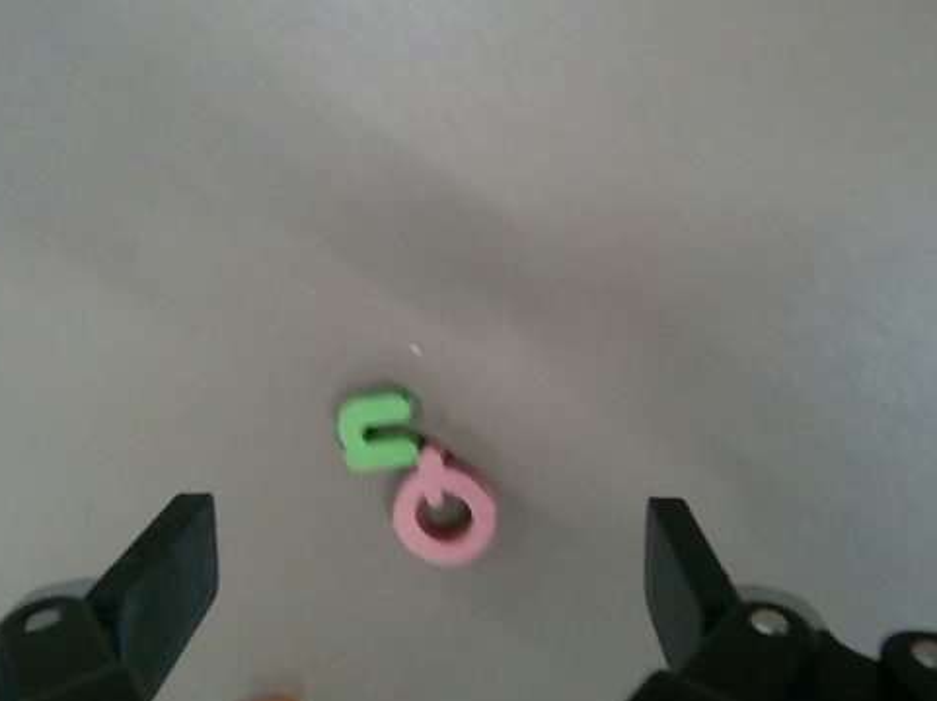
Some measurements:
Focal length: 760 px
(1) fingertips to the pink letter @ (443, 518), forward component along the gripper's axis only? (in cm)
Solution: about 8 cm
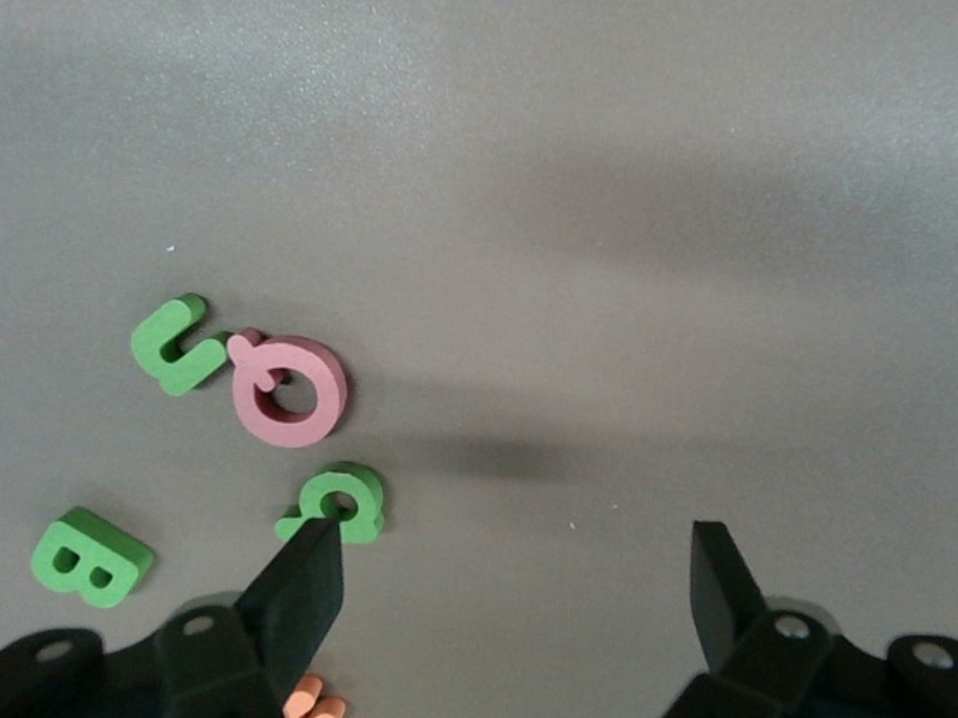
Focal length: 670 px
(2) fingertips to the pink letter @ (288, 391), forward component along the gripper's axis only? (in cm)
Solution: about 4 cm
